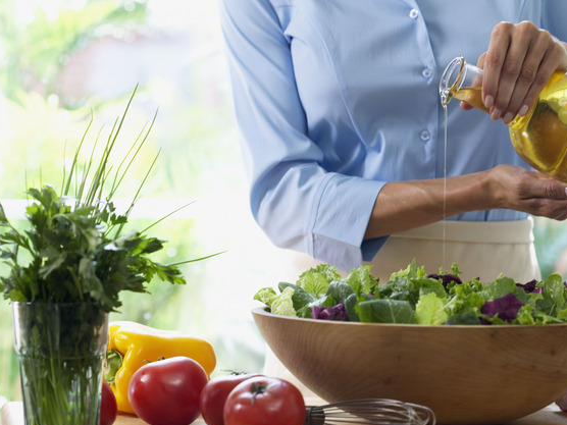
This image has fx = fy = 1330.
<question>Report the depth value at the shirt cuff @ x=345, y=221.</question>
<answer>about 5 feet</answer>
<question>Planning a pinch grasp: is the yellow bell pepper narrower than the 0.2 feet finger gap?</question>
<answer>no</answer>
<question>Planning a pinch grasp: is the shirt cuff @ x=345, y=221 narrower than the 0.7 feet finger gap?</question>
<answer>yes</answer>
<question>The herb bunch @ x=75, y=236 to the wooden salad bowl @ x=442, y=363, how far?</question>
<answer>about 1 foot</answer>
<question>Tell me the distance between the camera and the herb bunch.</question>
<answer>about 4 feet</answer>
